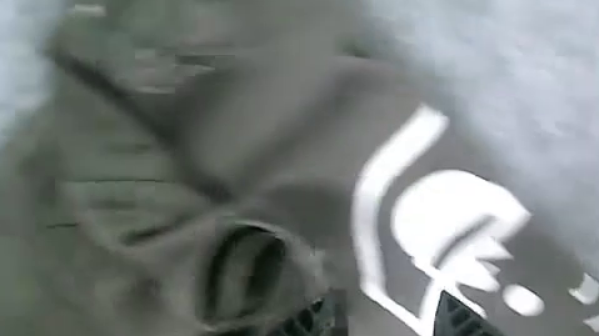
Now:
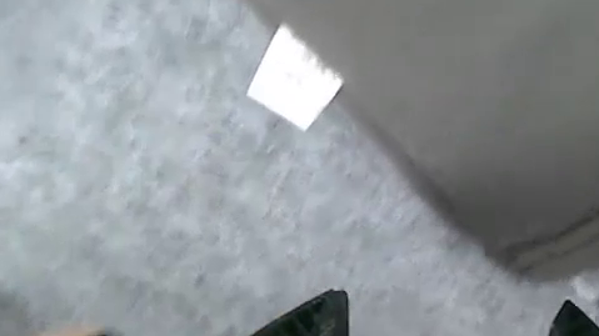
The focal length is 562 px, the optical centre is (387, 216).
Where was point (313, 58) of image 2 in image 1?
out of view
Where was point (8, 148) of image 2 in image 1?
out of view
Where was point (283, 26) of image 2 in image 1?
out of view
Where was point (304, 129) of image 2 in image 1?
out of view
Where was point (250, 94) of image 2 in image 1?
out of view
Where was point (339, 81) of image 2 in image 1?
out of view
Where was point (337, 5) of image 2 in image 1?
out of view
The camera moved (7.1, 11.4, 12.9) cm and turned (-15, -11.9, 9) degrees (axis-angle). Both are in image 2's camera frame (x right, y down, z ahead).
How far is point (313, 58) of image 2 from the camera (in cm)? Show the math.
Same point in image 1: out of view, so can't triangulate
Estimated depth ≈ 13.6 cm
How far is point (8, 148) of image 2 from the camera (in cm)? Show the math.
Same point in image 1: out of view, so can't triangulate
Estimated depth ≈ 15.3 cm
